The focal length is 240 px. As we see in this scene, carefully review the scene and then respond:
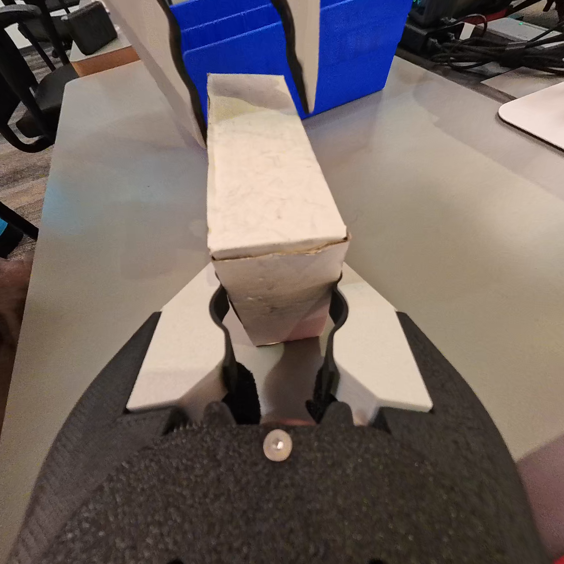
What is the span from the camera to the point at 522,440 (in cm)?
13.2

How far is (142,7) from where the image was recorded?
0.096 meters

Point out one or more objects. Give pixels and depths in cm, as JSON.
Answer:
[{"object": "blue bin", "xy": [351, 61], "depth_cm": 29.7}, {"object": "tabletop", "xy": [427, 213], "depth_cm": 22.3}, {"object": "closed white box", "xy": [268, 189], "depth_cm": 10.0}]

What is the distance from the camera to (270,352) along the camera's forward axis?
17.3 cm

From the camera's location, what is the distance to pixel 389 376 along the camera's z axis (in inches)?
2.65

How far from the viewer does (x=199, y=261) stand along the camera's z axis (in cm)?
22.5

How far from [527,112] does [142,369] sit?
1.474 feet

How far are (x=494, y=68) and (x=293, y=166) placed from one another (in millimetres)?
470

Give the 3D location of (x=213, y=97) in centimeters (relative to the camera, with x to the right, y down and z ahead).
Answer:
(-4.0, -10.9, 14.0)

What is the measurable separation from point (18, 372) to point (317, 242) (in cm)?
25.6

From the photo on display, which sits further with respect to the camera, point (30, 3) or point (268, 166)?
point (30, 3)

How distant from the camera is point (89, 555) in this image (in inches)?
1.45

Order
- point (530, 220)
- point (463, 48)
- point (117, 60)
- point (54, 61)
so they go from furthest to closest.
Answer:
1. point (54, 61)
2. point (117, 60)
3. point (463, 48)
4. point (530, 220)

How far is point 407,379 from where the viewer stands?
6.7 centimetres

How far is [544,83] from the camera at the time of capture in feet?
1.026

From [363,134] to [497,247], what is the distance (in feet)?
0.673

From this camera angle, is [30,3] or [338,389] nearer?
[338,389]

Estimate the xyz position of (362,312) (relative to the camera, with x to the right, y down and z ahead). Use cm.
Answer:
(3.1, 1.2, 9.1)
